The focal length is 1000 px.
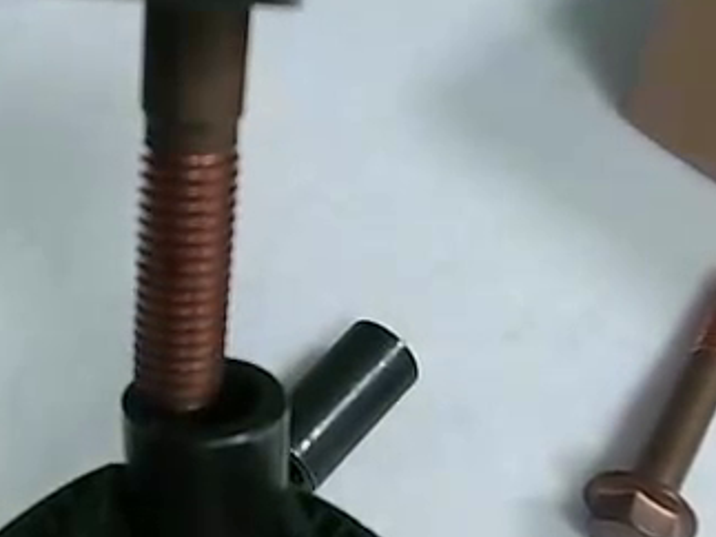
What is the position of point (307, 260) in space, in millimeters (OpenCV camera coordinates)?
(-12, -2, 235)

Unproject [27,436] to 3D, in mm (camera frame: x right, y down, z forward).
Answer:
(-70, 35, 204)

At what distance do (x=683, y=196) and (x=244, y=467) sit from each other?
172 mm

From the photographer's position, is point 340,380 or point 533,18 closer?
point 340,380

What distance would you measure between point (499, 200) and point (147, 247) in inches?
6.07

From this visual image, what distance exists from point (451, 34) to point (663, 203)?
73 millimetres

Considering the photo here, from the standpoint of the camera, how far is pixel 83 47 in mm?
272

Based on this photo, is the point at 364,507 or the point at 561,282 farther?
the point at 561,282

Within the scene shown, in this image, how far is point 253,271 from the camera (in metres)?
0.232

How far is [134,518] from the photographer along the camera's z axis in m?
0.116

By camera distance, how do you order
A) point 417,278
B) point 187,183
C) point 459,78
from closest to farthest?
point 187,183 → point 417,278 → point 459,78

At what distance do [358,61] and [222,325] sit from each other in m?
0.175

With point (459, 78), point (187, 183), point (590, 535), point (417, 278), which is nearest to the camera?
point (187, 183)

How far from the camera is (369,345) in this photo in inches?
8.07

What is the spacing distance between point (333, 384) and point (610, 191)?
9.2 centimetres

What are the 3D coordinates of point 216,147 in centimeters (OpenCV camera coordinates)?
(-1.4, -1.2, 10.0)

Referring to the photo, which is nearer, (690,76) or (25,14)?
(690,76)

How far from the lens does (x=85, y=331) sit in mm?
220

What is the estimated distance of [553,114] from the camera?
0.870 feet

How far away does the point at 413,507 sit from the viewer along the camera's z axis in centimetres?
20.1

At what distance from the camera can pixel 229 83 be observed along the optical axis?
0.098 meters

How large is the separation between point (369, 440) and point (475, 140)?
88 millimetres

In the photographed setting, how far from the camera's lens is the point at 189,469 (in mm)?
108
